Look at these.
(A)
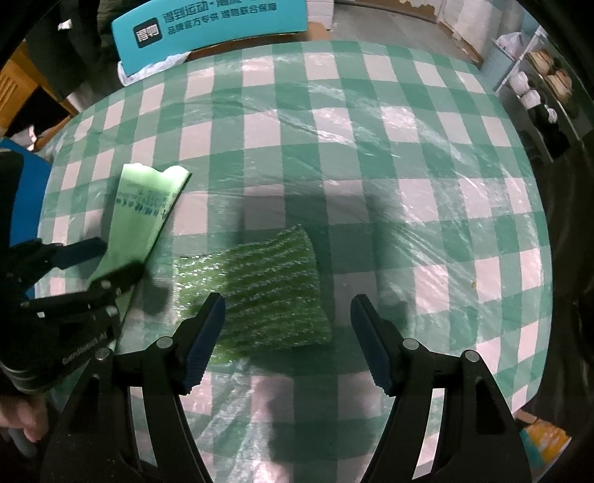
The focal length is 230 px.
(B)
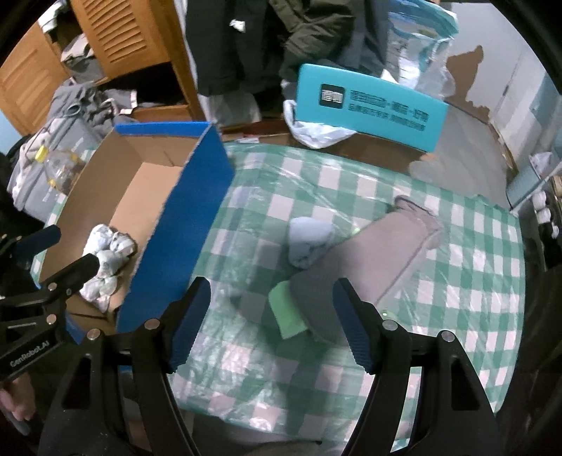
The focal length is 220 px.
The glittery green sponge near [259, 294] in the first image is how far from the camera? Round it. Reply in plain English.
It's about 6 inches away.
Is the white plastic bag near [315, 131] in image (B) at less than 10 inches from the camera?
no
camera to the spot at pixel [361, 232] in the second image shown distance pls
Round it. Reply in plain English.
Maybe 9 inches.
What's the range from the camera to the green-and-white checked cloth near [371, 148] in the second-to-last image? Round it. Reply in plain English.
Looks like 7 inches.
